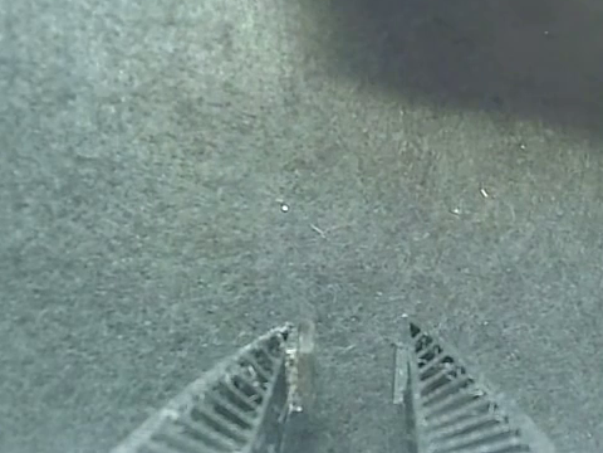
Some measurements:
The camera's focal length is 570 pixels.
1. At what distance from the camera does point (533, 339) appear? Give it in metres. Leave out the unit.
0.146
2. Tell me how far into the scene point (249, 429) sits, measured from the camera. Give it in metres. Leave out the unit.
0.097
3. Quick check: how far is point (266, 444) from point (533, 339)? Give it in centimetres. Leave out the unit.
8.0
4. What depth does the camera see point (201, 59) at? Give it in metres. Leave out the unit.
0.148
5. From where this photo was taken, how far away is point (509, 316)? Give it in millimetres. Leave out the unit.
146
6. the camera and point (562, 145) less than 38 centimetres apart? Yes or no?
yes
